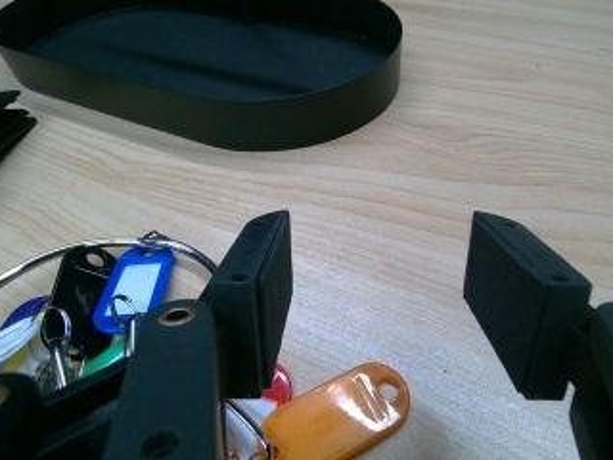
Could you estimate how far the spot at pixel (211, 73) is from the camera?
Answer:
Around 28.6 centimeters.
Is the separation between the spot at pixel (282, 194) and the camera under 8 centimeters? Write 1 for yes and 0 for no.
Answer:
0
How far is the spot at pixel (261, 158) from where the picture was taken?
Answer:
Around 21.9 centimeters.
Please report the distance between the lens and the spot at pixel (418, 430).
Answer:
Around 12.1 centimeters.
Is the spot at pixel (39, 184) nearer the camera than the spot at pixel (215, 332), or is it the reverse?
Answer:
The spot at pixel (215, 332).
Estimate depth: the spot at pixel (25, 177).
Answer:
Around 22.7 centimeters.
